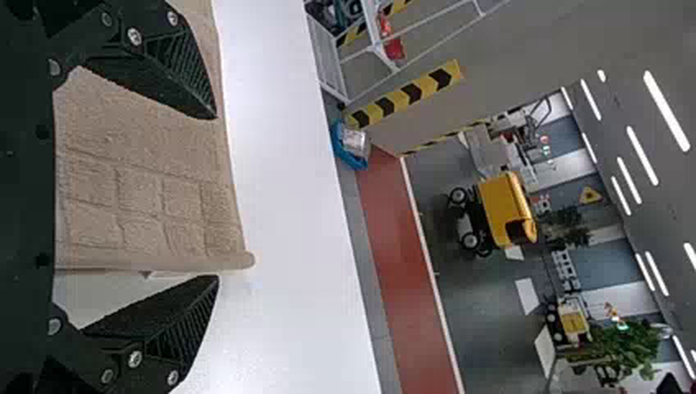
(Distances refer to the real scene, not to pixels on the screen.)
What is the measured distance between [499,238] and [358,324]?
11.964 ft

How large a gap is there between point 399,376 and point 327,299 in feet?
6.043

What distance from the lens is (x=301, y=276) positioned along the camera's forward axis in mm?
327

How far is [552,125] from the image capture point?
1273.5 centimetres

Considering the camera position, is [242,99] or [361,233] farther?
[361,233]

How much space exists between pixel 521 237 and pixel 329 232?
366.7cm

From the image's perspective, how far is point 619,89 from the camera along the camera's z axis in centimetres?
679.3

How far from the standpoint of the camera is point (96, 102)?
21.8 cm

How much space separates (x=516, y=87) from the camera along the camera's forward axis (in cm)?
229.5

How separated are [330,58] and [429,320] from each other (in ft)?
6.400

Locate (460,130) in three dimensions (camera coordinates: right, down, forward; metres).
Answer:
(0.821, -0.498, 2.730)

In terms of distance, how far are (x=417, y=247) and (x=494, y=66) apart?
55.90 inches

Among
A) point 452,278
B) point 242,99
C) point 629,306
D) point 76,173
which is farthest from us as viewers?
point 629,306

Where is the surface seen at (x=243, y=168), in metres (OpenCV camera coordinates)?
(-0.097, -0.024, 0.315)

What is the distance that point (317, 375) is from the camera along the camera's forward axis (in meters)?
0.301

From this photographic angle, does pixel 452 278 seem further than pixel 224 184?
Yes

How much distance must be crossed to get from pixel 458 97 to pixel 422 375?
175.2 centimetres

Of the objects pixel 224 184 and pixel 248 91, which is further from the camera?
pixel 248 91

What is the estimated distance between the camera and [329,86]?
2.208m

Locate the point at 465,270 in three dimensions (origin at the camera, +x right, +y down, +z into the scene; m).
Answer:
(1.178, 0.785, 3.743)

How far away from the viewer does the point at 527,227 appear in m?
3.546

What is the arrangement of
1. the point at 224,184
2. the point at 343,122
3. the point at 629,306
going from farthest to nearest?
the point at 629,306 → the point at 343,122 → the point at 224,184

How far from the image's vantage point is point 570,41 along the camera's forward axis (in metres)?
1.951
